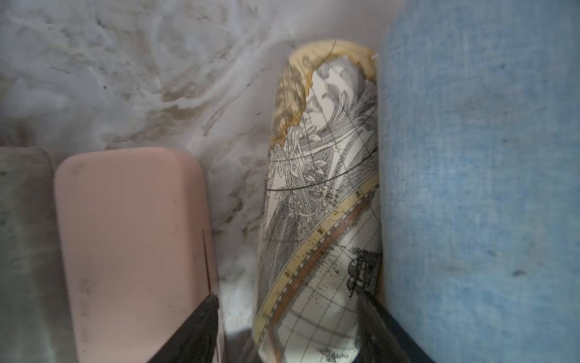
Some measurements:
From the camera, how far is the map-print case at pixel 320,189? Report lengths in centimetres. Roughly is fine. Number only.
9

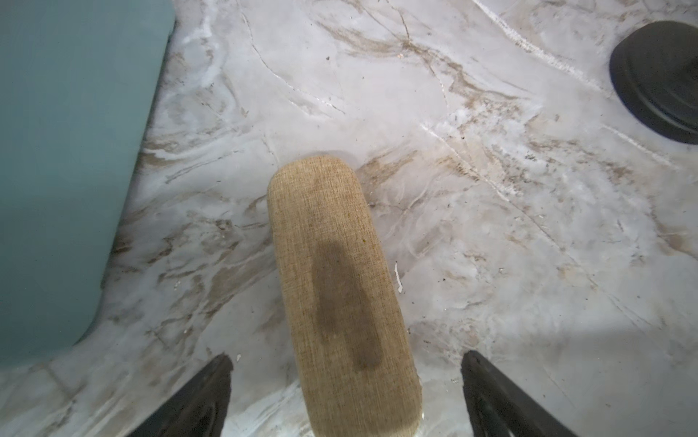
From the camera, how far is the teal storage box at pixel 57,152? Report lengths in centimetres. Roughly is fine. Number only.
12

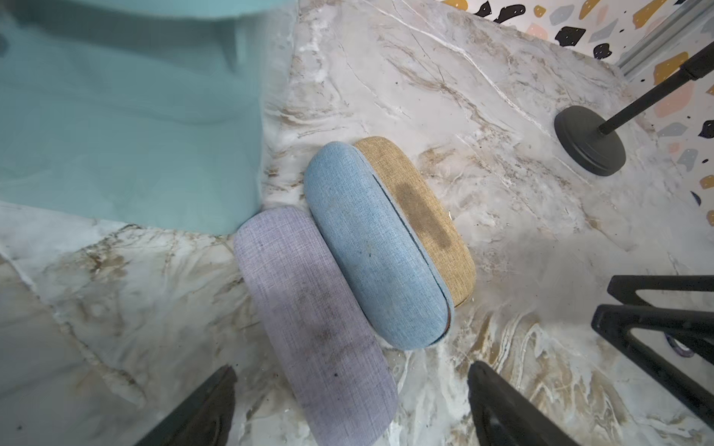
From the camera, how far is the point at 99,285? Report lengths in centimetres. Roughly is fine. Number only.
16

